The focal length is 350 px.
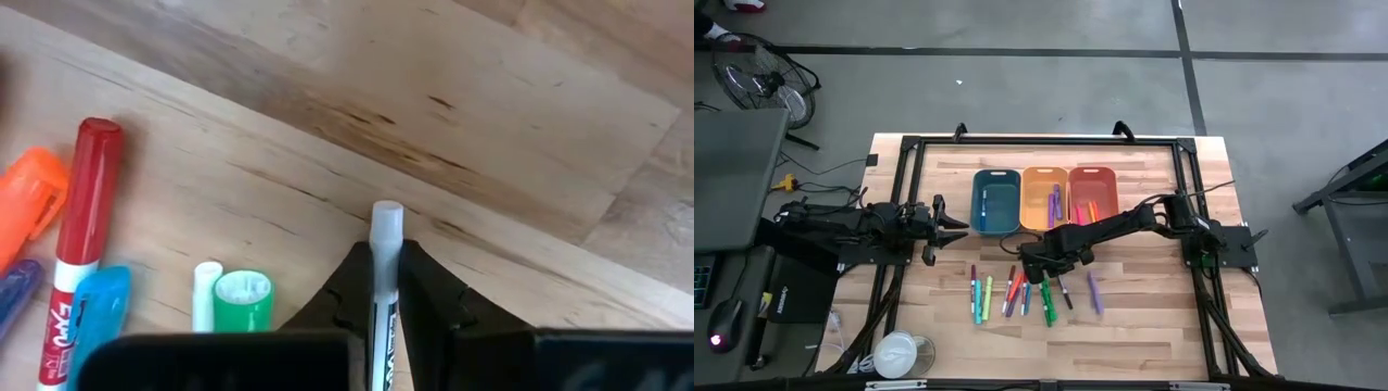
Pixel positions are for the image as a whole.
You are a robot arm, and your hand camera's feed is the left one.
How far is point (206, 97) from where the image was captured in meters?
0.090

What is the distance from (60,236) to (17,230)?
0.56 inches

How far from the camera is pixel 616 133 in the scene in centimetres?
8.7

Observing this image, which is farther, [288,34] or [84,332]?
[84,332]

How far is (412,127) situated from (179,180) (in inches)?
2.59

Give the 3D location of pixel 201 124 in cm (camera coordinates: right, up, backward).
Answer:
(-3.9, 1.9, -9.3)

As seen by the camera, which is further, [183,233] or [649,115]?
[183,233]

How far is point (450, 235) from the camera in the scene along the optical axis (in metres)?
0.100

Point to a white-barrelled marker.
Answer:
[386, 270]

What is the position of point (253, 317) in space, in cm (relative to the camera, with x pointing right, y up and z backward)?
(-2.8, -3.5, -10.2)

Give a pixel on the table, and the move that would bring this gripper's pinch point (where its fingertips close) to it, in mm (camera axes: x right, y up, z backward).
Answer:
(521, 130), offset (32, 35, 21)

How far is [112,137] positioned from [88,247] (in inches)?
1.36

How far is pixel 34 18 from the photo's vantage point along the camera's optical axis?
86 millimetres

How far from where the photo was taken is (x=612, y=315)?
0.347 feet

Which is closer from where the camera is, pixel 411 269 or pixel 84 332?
pixel 411 269

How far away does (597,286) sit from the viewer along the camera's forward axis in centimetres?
10.3

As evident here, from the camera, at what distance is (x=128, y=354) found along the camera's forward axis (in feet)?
0.120

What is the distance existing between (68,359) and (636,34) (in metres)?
0.179

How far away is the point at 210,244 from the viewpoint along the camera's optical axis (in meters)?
0.107
